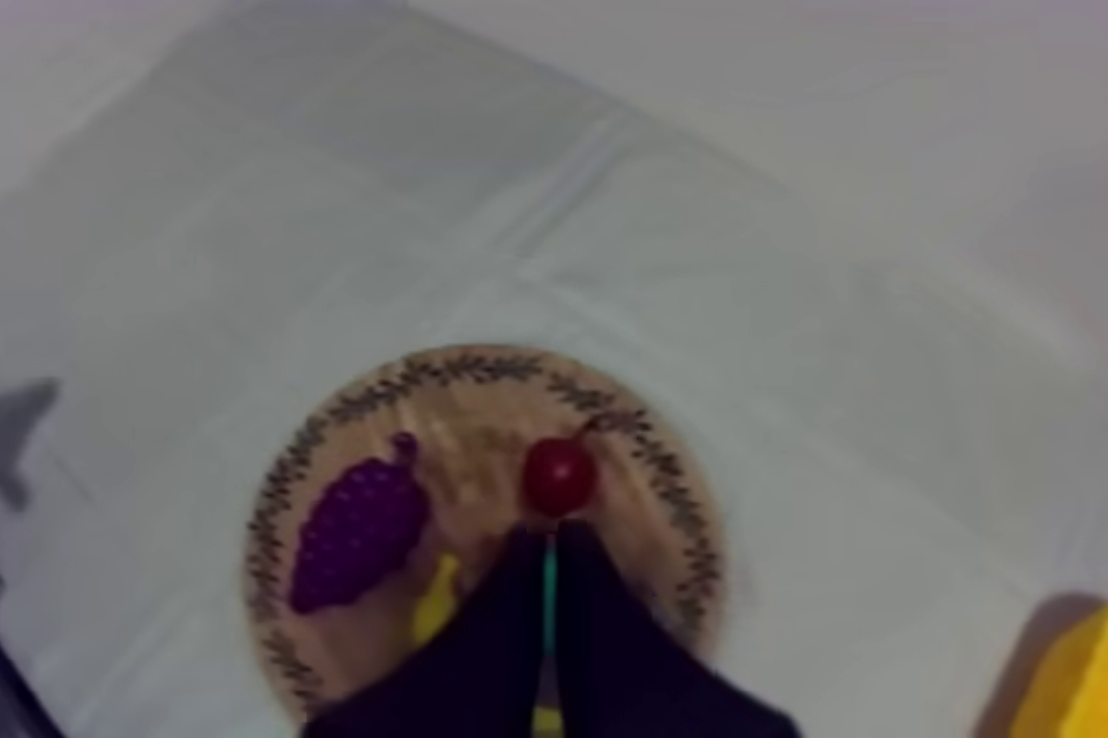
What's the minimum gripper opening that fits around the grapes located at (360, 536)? 6.3 cm
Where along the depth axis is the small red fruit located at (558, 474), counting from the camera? 44.8 cm
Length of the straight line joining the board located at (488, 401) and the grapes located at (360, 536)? 13.0 cm
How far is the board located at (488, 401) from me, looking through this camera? 50.8 cm
